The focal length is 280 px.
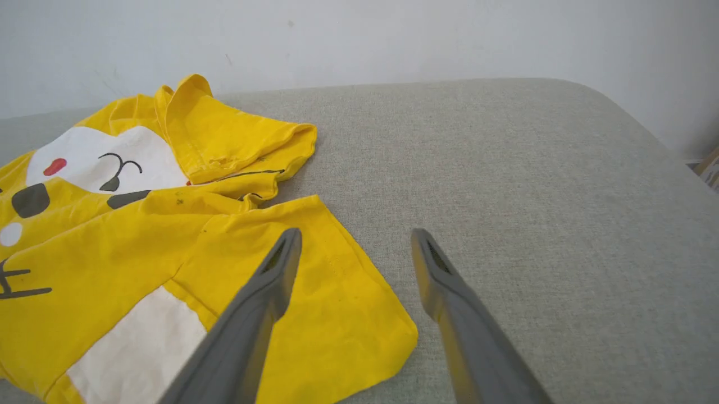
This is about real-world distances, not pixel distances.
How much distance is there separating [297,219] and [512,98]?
0.951ft

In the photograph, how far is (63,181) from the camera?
230 millimetres

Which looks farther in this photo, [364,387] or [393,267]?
[393,267]

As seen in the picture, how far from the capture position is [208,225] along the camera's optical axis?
0.178 meters

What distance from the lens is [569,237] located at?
0.191 metres

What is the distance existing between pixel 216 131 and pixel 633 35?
25.35 inches

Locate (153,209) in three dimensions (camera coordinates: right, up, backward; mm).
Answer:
(-132, -6, -179)

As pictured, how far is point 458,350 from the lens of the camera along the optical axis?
69 millimetres

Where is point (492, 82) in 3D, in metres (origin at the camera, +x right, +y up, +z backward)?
(0.173, 0.152, -0.356)

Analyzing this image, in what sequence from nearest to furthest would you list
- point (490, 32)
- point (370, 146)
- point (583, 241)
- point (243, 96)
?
point (583, 241) → point (370, 146) → point (243, 96) → point (490, 32)

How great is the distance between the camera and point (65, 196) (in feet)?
0.726

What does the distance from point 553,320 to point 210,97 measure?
0.353 m

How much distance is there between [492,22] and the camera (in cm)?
42.8

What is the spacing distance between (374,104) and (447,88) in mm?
99

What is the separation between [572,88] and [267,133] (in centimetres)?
38.0

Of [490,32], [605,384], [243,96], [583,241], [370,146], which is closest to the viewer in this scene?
[605,384]

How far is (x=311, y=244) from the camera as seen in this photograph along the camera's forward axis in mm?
182

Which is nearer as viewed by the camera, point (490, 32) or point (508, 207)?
point (508, 207)

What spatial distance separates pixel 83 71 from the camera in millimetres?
505

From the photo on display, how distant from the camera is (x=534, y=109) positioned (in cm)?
30.4

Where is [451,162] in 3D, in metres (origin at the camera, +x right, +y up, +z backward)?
(0.081, 0.033, -0.242)

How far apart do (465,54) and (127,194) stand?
1.652 ft

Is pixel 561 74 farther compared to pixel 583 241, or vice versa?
pixel 561 74
